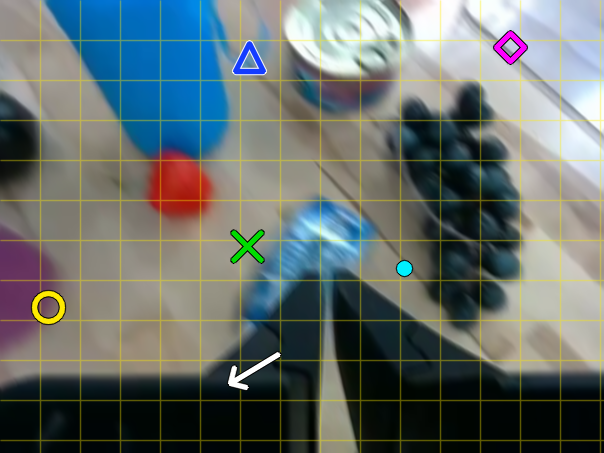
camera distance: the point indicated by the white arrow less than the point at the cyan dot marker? Yes
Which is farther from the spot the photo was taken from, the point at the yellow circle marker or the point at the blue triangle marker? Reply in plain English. The point at the blue triangle marker, by depth.
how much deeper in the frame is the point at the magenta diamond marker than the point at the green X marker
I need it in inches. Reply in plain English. It's 2.7 in deeper.
